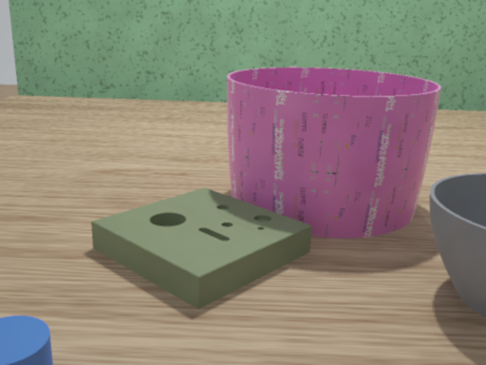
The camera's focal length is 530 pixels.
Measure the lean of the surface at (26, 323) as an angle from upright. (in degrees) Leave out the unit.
90

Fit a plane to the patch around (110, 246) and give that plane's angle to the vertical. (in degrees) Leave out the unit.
0

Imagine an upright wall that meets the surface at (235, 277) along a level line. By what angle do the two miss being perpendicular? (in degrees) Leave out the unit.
90

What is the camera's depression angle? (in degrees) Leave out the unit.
18

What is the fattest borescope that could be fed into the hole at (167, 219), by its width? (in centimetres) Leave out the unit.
2.4

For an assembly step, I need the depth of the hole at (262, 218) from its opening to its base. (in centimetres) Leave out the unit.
0.3

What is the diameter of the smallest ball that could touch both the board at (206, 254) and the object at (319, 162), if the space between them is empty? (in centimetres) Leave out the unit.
1.0

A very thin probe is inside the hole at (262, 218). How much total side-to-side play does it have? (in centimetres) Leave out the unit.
1.2

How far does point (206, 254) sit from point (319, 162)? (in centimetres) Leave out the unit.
10.5

